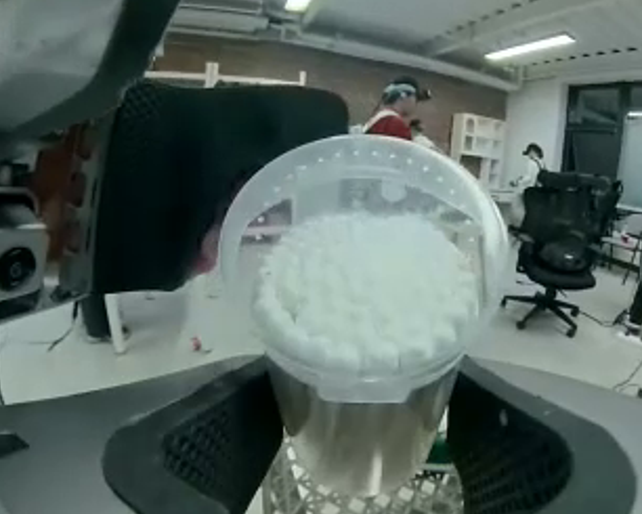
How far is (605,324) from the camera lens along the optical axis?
1956 mm

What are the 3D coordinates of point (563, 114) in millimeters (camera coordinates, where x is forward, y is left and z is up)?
(3772, -3784, 2135)

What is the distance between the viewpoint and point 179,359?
5.767 ft

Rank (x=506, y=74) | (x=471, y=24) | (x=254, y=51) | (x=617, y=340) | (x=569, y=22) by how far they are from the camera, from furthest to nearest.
(x=506, y=74)
(x=254, y=51)
(x=471, y=24)
(x=569, y=22)
(x=617, y=340)

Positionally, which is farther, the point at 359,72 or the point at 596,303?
the point at 359,72

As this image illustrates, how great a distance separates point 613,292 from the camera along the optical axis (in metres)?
2.46

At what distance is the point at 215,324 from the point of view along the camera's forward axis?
7.024 feet

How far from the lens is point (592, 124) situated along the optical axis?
136.03 inches

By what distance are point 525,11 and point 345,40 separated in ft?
7.06

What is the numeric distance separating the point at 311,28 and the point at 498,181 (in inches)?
153.42

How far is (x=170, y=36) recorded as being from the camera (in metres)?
3.19

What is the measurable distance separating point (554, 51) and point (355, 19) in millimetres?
2910

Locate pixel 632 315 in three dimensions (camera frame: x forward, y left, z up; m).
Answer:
(1.883, -2.472, -0.591)

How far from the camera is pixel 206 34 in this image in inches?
128.20

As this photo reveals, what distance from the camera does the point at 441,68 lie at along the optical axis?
3.83 m

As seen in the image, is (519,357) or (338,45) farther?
(338,45)

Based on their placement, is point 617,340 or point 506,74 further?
point 506,74

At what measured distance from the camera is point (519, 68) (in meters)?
4.04

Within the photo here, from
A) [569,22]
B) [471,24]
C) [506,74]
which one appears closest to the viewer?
[569,22]

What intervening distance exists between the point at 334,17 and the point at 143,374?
13.818ft

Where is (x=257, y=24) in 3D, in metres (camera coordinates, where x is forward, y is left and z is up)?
(3.055, 0.814, 2.645)

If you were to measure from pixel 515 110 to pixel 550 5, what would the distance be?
277.0cm

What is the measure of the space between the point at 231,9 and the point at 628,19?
14.046ft
